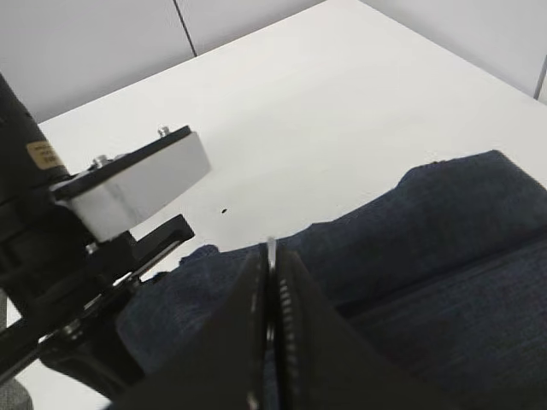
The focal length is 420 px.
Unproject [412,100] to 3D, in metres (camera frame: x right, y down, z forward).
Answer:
(0.169, -0.111, 0.520)

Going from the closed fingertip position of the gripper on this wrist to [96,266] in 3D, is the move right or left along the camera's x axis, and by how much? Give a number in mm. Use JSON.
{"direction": "left", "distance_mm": 85}

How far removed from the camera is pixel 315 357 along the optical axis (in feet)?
0.228

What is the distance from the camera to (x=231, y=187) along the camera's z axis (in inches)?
19.17

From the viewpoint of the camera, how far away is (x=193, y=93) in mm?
639

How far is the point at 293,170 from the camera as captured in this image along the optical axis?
19.03 inches

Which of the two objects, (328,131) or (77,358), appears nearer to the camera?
(77,358)

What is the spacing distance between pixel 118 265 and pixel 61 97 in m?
0.560

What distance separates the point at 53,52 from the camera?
2.036 feet

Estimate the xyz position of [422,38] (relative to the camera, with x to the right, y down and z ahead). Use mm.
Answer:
(211, -217, 605)

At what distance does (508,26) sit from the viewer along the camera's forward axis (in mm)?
472

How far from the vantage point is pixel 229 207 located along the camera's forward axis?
18.35 inches

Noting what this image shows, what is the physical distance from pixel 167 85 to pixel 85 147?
160 millimetres

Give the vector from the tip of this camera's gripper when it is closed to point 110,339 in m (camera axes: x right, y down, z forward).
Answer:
(-0.077, 0.046, 0.079)

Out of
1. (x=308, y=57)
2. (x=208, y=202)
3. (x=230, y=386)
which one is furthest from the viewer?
(x=308, y=57)

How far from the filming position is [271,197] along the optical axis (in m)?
0.462

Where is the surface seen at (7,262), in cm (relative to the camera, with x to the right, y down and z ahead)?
(-12.0, 3.3, 18.9)

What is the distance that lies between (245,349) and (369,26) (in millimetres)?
669

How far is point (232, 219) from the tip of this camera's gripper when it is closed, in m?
0.336

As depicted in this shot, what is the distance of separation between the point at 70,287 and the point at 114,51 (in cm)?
55.0

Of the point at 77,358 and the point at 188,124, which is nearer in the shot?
the point at 77,358

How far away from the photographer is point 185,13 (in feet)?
2.162

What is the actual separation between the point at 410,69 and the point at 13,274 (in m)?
0.516

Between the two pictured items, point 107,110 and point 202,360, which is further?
point 107,110

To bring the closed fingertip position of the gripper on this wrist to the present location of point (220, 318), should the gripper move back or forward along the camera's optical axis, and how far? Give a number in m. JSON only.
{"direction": "back", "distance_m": 0.038}

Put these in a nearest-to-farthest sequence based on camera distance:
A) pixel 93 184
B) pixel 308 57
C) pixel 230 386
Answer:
pixel 230 386 < pixel 93 184 < pixel 308 57

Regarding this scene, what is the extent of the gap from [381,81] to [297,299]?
0.516 meters
